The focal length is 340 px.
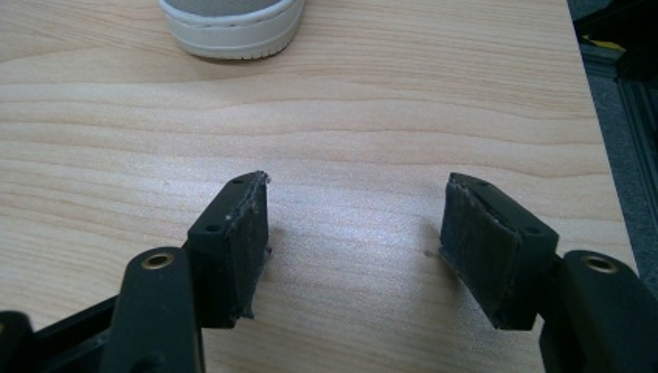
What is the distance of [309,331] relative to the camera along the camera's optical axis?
95mm

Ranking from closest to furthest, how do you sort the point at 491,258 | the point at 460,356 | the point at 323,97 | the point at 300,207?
the point at 491,258
the point at 460,356
the point at 300,207
the point at 323,97

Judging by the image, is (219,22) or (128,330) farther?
(219,22)

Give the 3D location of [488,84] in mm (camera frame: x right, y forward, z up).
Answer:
(68, 143, 43)

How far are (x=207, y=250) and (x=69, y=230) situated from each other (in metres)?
0.076

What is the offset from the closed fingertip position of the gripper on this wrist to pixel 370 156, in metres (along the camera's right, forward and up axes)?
(0.006, 0.012, 0.018)

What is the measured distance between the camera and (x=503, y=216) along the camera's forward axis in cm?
6.9

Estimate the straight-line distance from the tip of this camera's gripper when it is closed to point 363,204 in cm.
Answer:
0.4

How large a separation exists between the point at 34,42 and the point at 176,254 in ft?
0.521

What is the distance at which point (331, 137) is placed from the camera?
5.04 inches

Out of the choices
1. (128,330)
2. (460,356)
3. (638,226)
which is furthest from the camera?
(638,226)

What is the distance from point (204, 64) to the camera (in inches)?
5.77

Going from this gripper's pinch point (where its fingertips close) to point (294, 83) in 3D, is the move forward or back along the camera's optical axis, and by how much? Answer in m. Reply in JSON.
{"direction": "forward", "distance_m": 0.029}

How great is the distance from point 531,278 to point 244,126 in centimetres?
10.5

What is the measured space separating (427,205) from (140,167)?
4.03 inches

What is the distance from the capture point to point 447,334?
9.5 centimetres

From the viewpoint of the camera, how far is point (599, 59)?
0.943 m

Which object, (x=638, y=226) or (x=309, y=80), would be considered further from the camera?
(x=638, y=226)

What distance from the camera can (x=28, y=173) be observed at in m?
0.119

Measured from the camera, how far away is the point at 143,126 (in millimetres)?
130

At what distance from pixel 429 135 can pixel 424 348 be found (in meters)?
0.074

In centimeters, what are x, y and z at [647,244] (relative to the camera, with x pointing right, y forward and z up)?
(65.4, 68.6, -12.0)

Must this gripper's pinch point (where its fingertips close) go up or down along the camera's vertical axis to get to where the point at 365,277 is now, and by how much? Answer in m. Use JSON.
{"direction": "down", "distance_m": 0.021}

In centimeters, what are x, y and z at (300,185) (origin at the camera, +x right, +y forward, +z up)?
(-1.0, 11.8, 0.0)

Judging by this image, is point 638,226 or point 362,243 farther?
point 638,226

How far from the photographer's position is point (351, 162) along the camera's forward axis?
12.3 centimetres

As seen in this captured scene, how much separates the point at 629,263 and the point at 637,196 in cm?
86.1
